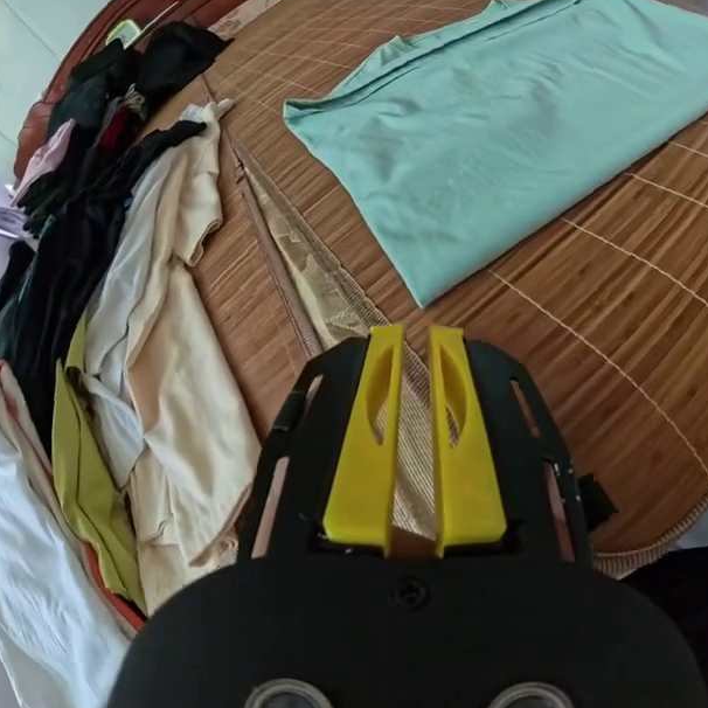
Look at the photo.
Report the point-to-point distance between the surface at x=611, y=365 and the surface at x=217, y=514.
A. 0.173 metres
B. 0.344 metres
B. 0.344 metres
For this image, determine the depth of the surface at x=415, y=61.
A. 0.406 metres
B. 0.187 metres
A. 0.406 metres
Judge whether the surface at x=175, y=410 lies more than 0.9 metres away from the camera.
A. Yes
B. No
B. No
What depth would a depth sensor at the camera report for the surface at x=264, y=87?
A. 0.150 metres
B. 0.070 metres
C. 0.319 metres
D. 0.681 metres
D. 0.681 metres
